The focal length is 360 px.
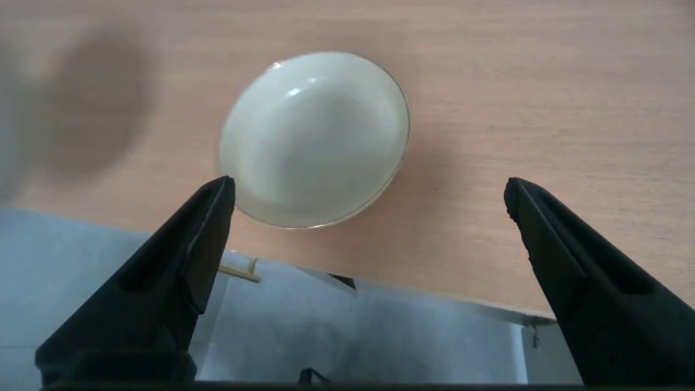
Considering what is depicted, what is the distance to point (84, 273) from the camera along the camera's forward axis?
641 mm

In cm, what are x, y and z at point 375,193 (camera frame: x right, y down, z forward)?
(1.8, 0.0, 22.5)

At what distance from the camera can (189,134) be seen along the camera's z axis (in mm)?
284

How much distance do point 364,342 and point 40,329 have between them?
0.665m

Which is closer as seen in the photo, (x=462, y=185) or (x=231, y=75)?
(x=462, y=185)

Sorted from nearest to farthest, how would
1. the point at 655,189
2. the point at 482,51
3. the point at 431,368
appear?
1. the point at 655,189
2. the point at 482,51
3. the point at 431,368

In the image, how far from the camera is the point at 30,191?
290 mm

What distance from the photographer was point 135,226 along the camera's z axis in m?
0.257

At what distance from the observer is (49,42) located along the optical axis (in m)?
0.377

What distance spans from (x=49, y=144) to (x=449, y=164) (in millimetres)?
336

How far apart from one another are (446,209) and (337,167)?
7.7 cm

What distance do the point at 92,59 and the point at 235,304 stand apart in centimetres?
83.7

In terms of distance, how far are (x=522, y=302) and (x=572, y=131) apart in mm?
114

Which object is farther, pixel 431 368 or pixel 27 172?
pixel 431 368

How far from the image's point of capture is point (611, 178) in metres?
0.208

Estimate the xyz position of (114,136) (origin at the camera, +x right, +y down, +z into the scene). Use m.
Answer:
(-0.195, -0.049, 0.299)

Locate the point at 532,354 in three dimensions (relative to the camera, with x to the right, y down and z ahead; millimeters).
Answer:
(334, 288, 638)

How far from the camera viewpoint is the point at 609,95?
23.1 cm

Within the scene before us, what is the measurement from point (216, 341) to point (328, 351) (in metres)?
0.338

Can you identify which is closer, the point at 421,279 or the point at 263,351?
the point at 421,279

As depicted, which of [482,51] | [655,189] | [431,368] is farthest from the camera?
[431,368]

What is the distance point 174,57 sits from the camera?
0.328 m

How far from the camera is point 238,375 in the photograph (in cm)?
98.3
